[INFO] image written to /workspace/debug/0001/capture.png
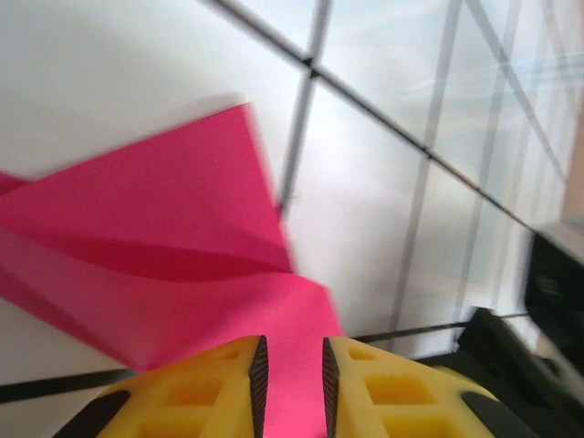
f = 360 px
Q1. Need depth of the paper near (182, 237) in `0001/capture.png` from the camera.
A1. 9.6 centimetres.

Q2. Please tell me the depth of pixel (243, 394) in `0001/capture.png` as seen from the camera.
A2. 6.7 centimetres.

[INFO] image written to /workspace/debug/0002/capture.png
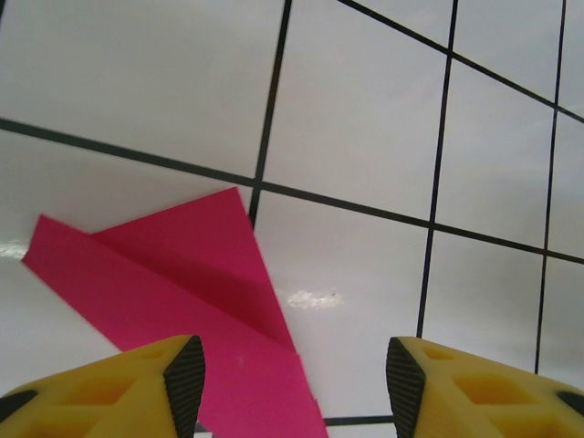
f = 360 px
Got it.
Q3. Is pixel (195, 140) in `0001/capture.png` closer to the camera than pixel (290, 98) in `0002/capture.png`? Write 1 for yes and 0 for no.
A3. 1

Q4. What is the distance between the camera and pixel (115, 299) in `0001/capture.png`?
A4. 8.6 centimetres.

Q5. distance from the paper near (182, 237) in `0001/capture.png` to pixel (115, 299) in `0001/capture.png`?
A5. 2.2 centimetres.

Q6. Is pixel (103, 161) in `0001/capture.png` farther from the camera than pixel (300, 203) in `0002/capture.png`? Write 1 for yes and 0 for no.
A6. 0

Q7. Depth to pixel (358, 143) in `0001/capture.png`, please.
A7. 14.8 centimetres.

